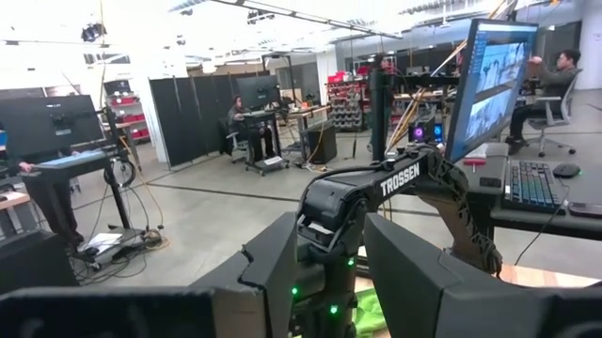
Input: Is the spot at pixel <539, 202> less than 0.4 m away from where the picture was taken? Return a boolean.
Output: False
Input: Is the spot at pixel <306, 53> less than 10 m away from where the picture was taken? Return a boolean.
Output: True
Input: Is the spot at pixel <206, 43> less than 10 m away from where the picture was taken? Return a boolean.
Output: True
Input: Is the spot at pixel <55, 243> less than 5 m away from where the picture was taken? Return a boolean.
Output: True
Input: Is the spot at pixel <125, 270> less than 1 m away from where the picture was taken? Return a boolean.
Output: False
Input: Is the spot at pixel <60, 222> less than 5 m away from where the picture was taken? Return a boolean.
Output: True
